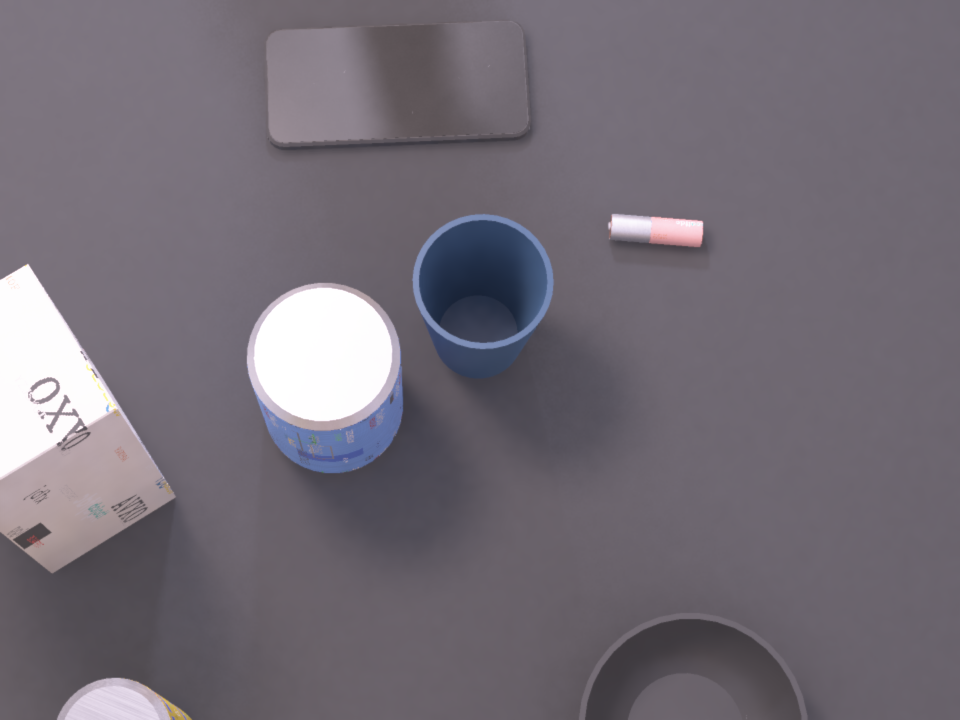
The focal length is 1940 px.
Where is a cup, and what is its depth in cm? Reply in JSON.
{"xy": [482, 292], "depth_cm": 104.9}
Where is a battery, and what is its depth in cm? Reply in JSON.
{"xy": [655, 230], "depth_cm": 105.5}
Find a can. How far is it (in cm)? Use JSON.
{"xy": [327, 376], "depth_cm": 93.0}
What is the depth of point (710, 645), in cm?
99.5
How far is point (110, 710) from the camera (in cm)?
86.4
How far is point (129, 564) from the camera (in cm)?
101.5
